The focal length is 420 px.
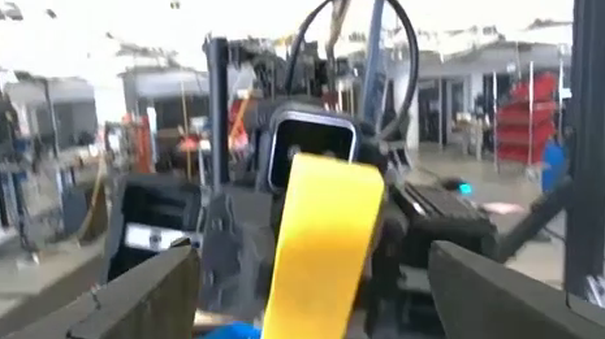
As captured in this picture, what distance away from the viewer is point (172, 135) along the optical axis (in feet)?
16.036

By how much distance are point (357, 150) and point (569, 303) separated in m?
0.159

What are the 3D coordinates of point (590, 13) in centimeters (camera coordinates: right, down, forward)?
(30.9, -16.8, 47.5)

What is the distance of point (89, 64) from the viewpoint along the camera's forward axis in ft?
14.313

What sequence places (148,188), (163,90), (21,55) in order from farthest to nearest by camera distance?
(163,90) > (21,55) > (148,188)

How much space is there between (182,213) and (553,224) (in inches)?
22.93

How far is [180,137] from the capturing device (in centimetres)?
493.5

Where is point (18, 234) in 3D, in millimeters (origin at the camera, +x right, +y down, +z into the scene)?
(-2602, 595, 3668)

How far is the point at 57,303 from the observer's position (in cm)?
256.1

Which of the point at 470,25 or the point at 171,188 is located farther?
the point at 470,25

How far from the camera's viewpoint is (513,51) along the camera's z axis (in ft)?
14.696

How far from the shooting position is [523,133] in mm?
4677

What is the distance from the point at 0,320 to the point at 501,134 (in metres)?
4.786

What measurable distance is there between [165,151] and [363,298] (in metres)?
4.966

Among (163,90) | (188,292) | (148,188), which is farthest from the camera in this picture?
(163,90)

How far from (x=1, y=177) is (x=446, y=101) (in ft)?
14.611

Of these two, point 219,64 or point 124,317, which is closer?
point 124,317

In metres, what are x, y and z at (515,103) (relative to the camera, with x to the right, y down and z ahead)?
(2.259, -0.702, 4.618)

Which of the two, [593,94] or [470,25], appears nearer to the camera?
[593,94]

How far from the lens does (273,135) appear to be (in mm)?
224

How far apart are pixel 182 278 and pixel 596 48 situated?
1.808 ft

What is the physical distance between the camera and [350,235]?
123 millimetres

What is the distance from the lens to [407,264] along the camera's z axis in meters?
0.207
